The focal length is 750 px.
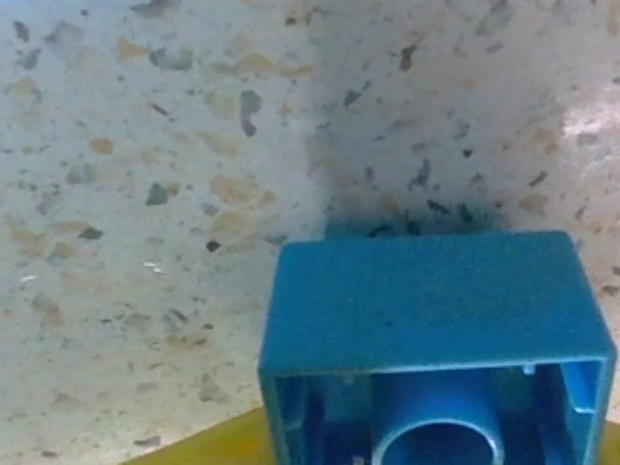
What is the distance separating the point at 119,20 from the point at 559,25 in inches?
1.74

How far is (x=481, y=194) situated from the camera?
8.6 centimetres

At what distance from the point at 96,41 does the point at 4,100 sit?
1.1 cm

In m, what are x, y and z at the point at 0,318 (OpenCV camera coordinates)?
(-0.034, 0.010, 0.091)

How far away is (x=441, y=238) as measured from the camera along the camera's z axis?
80mm

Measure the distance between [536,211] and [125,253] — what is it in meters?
0.05

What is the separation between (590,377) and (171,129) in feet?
0.16

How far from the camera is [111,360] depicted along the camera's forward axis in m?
0.10

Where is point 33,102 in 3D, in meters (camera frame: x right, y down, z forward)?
(-0.027, -0.013, 0.077)

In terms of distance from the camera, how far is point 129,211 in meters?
0.08

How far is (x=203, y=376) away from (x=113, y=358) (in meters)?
0.01

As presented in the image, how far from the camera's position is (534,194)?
0.283ft

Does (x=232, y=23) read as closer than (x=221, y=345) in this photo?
Yes

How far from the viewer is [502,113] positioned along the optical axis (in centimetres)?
8.0

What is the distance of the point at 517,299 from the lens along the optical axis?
7.2 centimetres

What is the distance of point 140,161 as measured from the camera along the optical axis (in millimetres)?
81

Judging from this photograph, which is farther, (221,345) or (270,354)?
(221,345)

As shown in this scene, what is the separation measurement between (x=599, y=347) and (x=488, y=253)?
0.02 m

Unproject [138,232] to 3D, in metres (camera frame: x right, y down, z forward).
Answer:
(-0.018, 0.000, 0.086)

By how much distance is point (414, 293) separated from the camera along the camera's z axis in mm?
74
